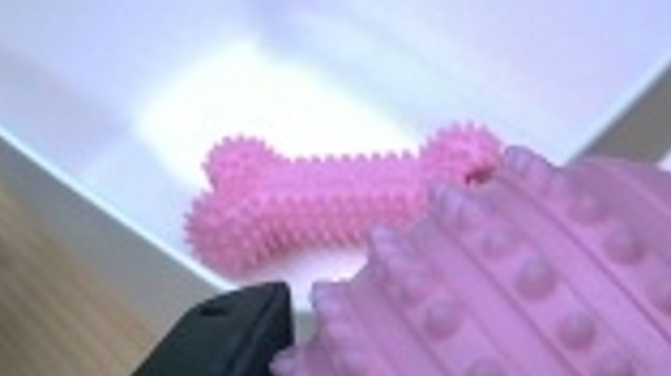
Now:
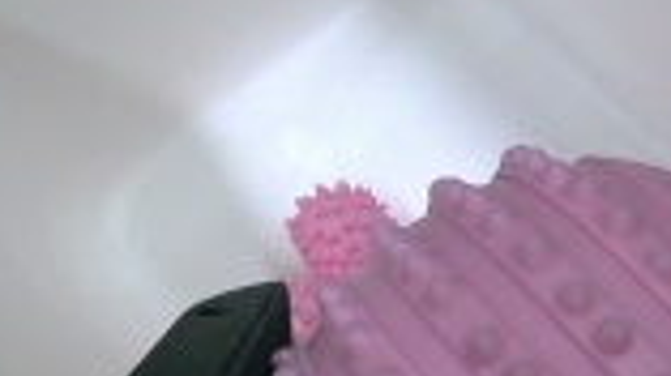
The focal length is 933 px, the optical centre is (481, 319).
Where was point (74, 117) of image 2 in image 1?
[50, 118]
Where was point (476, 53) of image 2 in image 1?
[340, 60]
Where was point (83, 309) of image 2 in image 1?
[63, 244]
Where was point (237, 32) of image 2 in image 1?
[165, 63]
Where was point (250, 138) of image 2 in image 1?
[180, 137]
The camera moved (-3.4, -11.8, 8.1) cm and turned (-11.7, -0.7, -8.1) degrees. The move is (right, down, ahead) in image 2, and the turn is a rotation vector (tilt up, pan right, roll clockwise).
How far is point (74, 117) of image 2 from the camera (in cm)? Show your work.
In image 1: (50, 118)
Lens distortion: small
With the camera's turn undone = (50, 118) rotated by (11.7, 0.7, 8.1) degrees = (81, -156)
Shift in y = -156 - 117 = -273 px
Pixels from centre = -156 - 319 = -475 px
Depth = (focal length × move down - pixels from centre × move ahead) / shift = (933 × (-11.8) - (-475) × 8.1) / (-273) = (-11009.4 - (-3847.5)) / (-273) = -7161.9 / (-273) = 26.2 cm
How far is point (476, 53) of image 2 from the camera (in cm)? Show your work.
In image 1: (340, 60)
Lens distortion: small
With the camera's turn undone = (340, 60) rotated by (11.7, 0.7, 8.1) degrees = (395, -178)
Shift in y = -178 - 53 = -231 px
Pixels from centre = -178 - 319 = -497 px
Depth = (focal length × move down - pixels from centre × move ahead) / shift = (933 × (-11.8) - (-497) × 8.1) / (-231) = (-11009.4 - (-4025.7)) / (-231) = -6983.7 / (-231) = 30.2 cm
